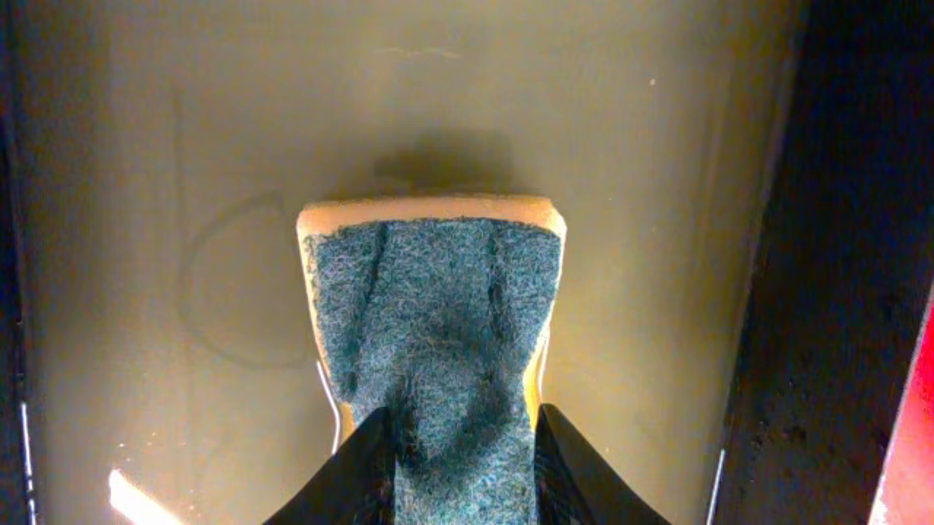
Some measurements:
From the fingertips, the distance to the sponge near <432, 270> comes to 33 millimeters.
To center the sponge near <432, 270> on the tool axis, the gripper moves 6 millimeters to the left and 31 millimeters up.
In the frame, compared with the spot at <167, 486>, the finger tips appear higher.
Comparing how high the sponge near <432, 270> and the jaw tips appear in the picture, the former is higher.
